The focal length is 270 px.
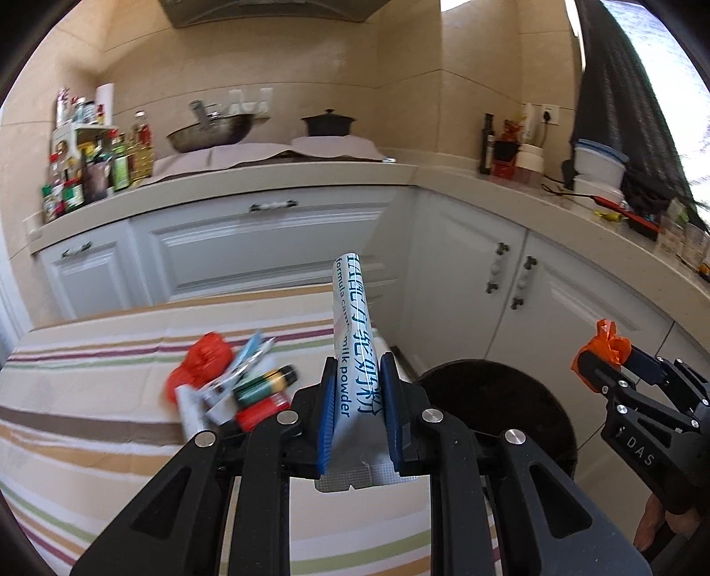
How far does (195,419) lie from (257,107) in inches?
43.91

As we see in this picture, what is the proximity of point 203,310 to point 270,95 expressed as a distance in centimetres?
94.1

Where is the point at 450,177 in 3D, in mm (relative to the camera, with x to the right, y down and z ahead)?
(222, -292, 588)

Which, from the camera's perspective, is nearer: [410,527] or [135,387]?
[410,527]

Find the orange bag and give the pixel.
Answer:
[605, 343]

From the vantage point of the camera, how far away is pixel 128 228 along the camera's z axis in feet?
1.583

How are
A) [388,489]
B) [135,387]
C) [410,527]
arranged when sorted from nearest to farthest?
[410,527], [388,489], [135,387]

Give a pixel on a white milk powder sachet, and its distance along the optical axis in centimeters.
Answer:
[355, 345], 11.7 centimeters

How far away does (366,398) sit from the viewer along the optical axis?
0.098m

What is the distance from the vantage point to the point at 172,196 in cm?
49.8

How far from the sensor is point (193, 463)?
0.051 meters

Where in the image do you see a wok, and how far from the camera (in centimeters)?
(213, 133), 60.9 centimeters

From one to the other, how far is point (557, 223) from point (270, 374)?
0.477 meters

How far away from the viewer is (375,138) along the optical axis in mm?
1119

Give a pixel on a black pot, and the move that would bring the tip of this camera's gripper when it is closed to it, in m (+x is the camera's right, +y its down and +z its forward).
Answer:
(328,121), offset (-0.104, -0.635, 0.652)

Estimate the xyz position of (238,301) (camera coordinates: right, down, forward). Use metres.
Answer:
(-0.186, 0.005, 0.393)

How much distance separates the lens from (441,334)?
2.578ft

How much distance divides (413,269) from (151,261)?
0.783m

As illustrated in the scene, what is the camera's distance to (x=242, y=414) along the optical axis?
0.668 ft

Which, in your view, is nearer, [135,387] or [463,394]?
[135,387]

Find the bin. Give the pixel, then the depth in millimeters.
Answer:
[510,398], 379 millimeters

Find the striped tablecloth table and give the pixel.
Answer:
(89,421)

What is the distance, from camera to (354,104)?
1.018 m
